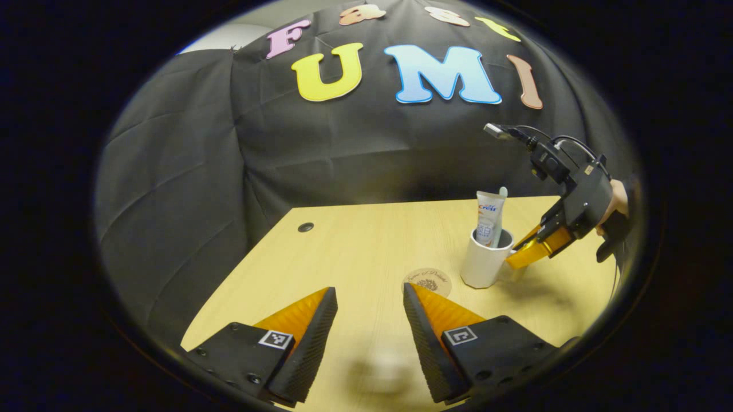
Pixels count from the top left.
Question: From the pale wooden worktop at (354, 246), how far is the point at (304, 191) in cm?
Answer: 48.5

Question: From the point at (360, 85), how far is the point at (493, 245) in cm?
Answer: 74.7

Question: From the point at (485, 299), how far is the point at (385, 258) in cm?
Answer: 24.8

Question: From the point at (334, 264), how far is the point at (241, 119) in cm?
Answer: 99.7

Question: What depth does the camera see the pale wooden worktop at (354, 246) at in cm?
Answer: 47.2

